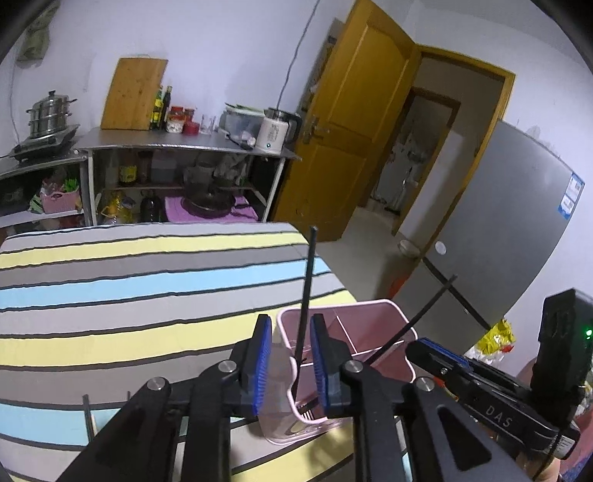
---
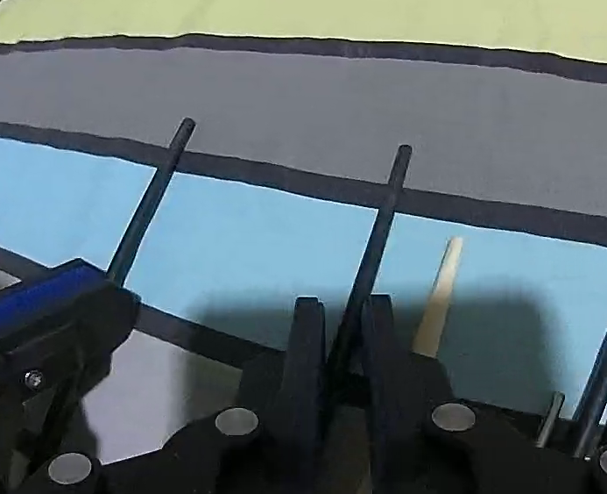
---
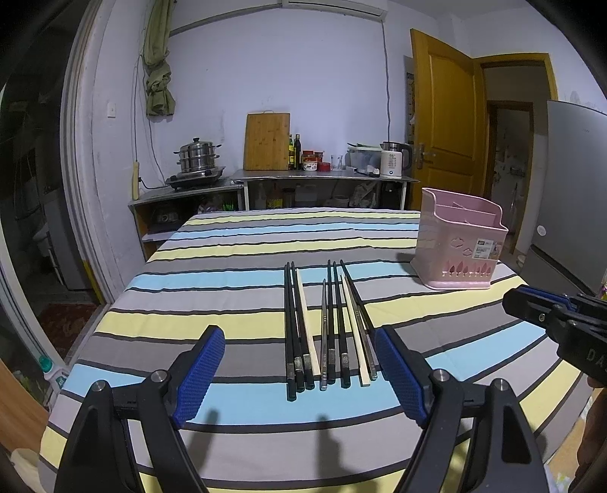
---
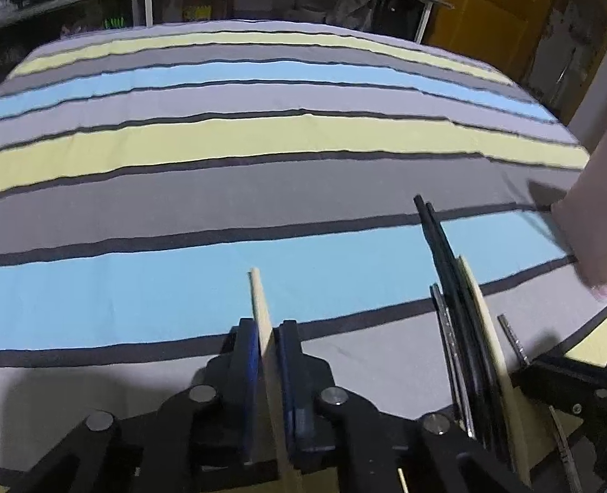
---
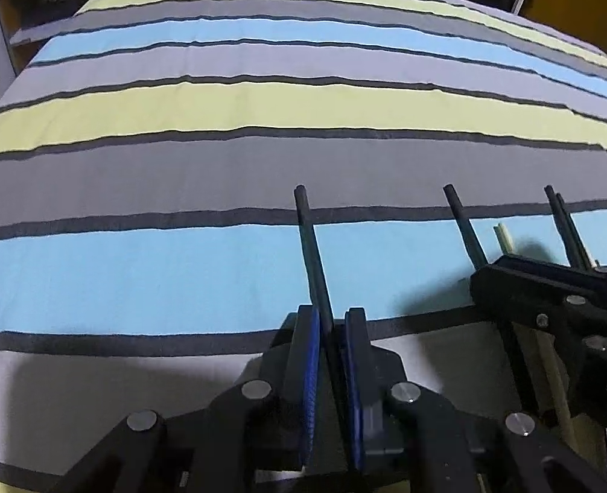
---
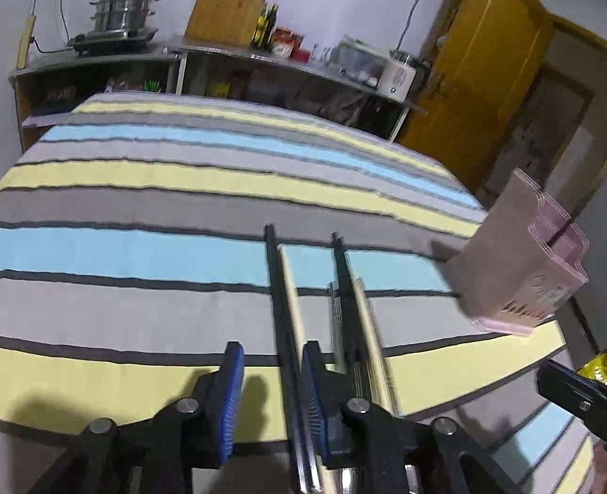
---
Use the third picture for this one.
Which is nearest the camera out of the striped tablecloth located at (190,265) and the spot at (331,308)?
spot at (331,308)

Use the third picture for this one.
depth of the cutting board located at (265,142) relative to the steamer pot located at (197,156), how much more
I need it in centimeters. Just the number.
27

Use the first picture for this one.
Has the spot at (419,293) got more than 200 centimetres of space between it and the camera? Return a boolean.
False

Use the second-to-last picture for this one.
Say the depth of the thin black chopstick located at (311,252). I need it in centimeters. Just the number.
14

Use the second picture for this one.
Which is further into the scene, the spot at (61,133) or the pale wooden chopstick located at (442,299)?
spot at (61,133)

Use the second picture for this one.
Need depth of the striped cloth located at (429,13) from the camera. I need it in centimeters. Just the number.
17

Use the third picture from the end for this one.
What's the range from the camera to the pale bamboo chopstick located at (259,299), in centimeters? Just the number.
13

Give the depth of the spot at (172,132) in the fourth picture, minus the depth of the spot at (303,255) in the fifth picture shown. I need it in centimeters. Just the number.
5

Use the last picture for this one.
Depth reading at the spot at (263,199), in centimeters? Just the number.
27

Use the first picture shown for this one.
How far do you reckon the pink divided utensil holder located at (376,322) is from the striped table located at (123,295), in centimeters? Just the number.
36

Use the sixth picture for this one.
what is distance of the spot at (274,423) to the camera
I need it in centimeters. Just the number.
13

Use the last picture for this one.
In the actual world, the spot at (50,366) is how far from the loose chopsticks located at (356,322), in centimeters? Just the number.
20

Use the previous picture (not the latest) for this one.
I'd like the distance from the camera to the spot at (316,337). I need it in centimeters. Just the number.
11

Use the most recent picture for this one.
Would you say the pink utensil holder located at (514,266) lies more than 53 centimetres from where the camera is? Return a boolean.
False

